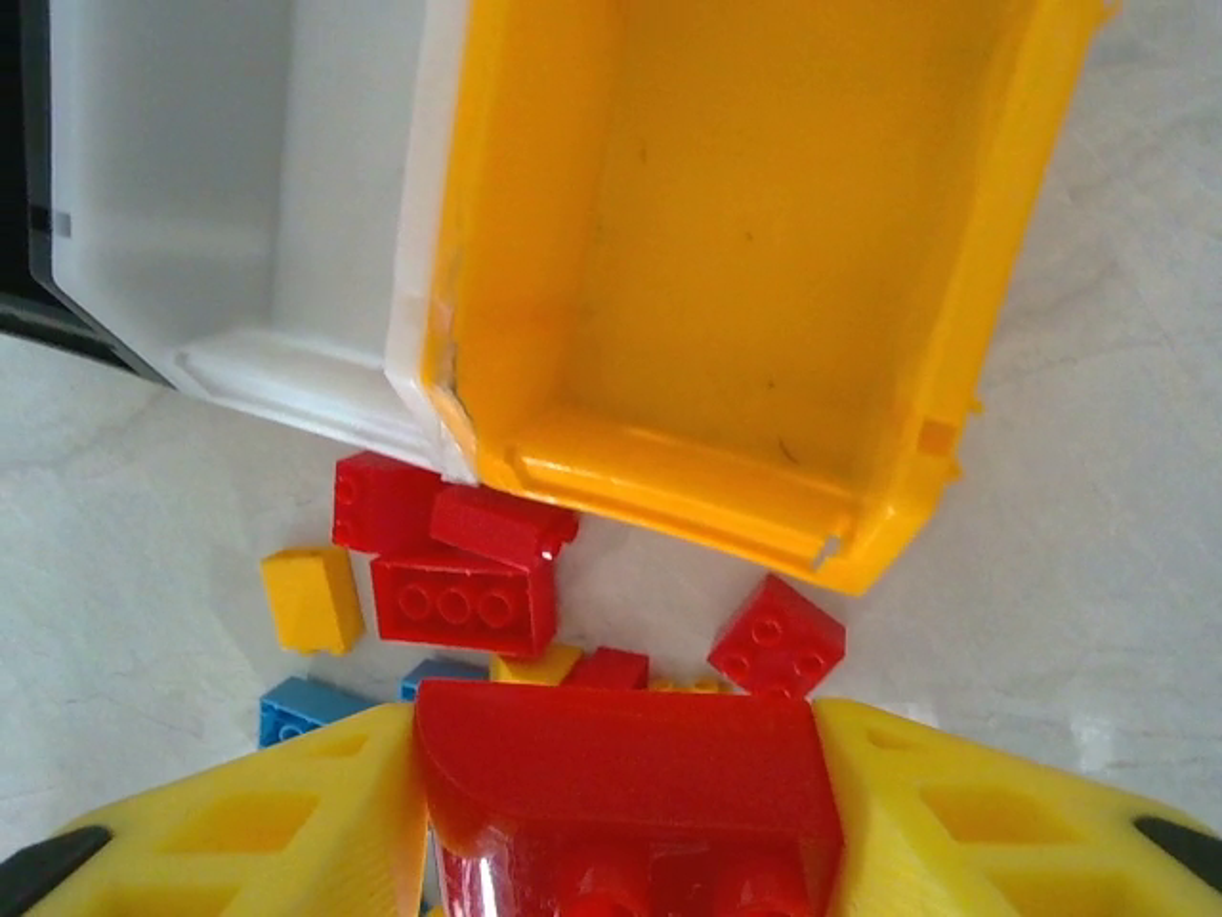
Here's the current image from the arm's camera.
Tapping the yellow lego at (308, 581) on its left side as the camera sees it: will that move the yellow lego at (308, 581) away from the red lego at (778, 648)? No.
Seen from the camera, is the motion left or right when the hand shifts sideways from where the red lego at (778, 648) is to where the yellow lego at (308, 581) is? Left.
